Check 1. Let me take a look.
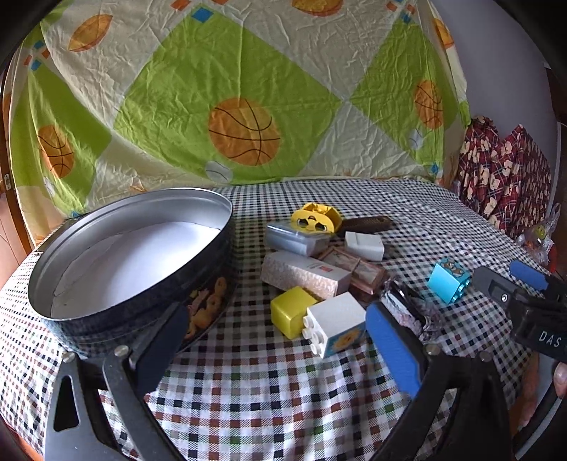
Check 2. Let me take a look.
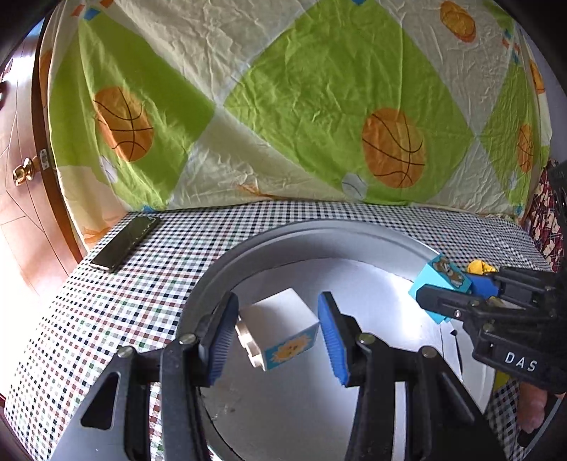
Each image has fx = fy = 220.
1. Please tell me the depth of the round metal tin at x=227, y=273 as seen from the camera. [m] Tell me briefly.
It's about 0.208 metres away.
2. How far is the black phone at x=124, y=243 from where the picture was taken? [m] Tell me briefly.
0.314 metres from the camera.
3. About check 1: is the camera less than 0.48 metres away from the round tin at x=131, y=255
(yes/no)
yes
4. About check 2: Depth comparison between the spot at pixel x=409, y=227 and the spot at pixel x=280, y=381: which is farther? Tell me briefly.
The spot at pixel x=409, y=227, by depth.
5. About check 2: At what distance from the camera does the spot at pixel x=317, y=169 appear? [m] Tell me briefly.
I'd say 0.386 metres.
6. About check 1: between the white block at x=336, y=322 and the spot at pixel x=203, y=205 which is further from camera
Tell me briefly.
It's the spot at pixel x=203, y=205.
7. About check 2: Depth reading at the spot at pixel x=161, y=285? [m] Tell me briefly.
Somewhere near 0.249 metres.
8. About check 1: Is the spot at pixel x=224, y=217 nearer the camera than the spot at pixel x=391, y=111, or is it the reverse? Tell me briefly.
That's the spot at pixel x=224, y=217.
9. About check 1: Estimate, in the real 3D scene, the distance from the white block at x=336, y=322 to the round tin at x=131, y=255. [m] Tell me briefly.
Approximately 0.276 metres.
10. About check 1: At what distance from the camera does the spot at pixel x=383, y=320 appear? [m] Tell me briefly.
Its depth is about 0.088 metres.
